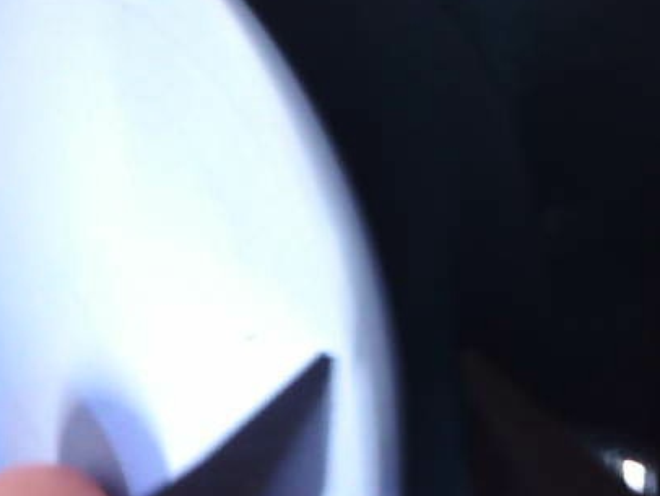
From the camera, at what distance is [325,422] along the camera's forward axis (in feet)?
0.360

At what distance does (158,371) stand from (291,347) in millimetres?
40

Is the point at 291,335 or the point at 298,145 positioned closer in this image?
the point at 298,145

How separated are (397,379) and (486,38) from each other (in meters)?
0.060

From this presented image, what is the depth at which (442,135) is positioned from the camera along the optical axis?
0.372ft

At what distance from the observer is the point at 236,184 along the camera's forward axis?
13.2 centimetres

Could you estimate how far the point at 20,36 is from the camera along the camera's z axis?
0.156 m

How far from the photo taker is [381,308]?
0.130 m

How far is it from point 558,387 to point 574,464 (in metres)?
0.029

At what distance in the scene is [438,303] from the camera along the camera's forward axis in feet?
0.402

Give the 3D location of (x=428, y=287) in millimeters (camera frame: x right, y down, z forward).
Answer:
(16, 7, 123)

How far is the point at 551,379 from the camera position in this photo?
0.113 meters

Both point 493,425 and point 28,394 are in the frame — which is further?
point 28,394

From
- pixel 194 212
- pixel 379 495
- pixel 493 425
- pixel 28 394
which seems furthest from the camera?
pixel 28 394

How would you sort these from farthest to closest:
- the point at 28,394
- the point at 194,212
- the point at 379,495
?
the point at 28,394
the point at 194,212
the point at 379,495

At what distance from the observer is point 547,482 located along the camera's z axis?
81 mm

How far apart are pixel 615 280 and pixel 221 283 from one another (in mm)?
73

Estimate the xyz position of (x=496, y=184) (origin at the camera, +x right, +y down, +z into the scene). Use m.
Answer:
(0.025, -0.010, 0.110)

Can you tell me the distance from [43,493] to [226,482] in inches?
4.04

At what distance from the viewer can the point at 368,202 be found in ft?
0.412

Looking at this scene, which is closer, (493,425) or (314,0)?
(493,425)

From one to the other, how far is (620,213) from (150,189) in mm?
89

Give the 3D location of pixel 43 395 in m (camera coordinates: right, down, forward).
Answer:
(-0.071, 0.036, 0.194)
